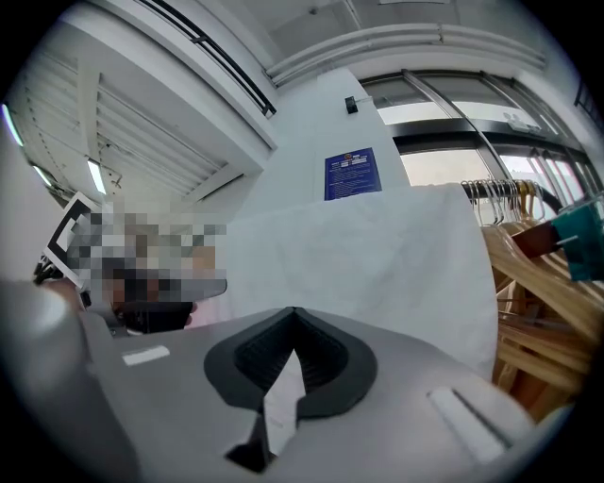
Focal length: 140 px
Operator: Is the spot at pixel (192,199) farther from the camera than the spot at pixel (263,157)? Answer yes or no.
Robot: Yes.
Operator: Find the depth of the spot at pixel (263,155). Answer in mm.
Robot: 1205 millimeters.
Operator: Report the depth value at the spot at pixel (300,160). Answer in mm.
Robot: 970 millimeters.
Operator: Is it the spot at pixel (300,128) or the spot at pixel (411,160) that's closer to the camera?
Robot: The spot at pixel (411,160).
